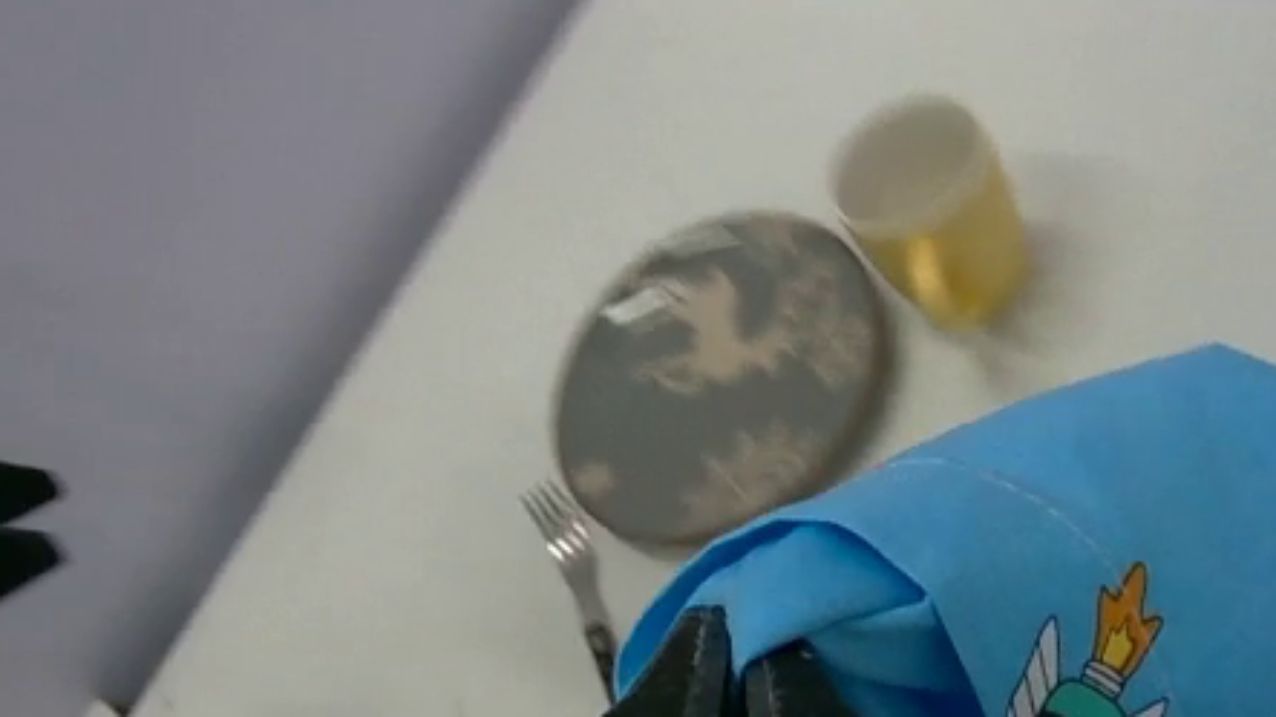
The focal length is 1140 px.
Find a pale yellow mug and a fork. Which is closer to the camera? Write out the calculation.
Pale yellow mug: pixel (928, 208), depth: about 53.7 cm
Fork: pixel (557, 519), depth: about 68.5 cm
Comparison: 53.7 < 68.5
Answer: pale yellow mug
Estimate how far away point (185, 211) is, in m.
0.774
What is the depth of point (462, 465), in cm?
74.8
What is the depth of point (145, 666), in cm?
84.7
